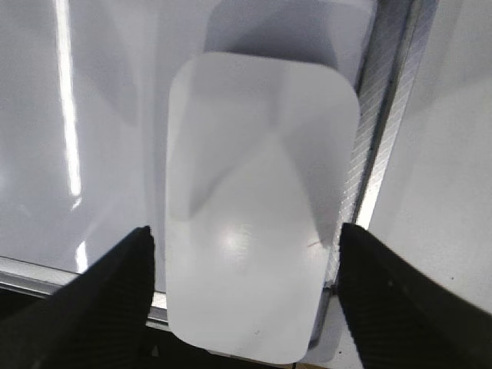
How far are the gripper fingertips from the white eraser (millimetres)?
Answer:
21 mm
